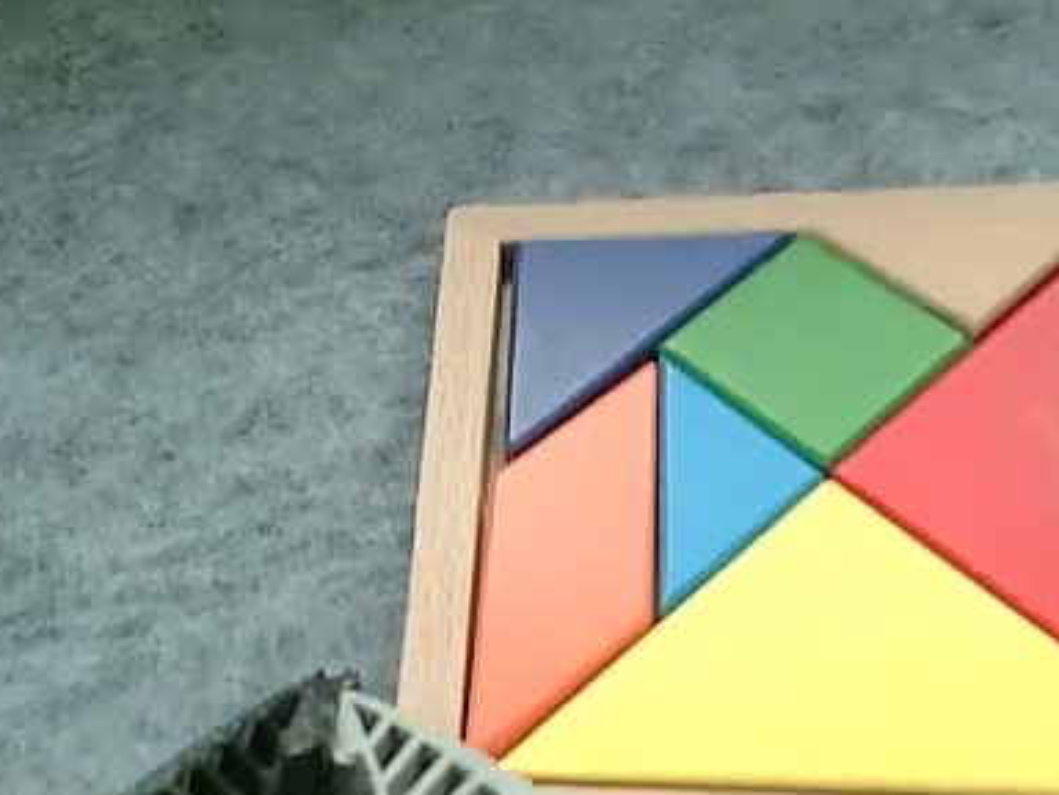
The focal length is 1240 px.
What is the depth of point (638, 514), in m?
0.190
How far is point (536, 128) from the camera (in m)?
0.252
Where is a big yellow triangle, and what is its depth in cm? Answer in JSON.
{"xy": [870, 680], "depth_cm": 16.9}
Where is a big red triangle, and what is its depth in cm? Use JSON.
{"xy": [1046, 498], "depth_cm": 17.9}
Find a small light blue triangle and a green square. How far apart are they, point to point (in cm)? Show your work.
Small light blue triangle: pixel (718, 481), depth: about 19.1 cm
Green square: pixel (814, 340), depth: about 20.0 cm
Difference in the image plane: about 2.9 cm
Depth difference = 20.0 - 19.1 = 0.9 cm
Total distance = sqrt(difference in the image plane^2 + depth difference^2) = sqrt(2.9^2 + 0.9^2) = 3.0 cm
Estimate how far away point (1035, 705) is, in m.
0.164
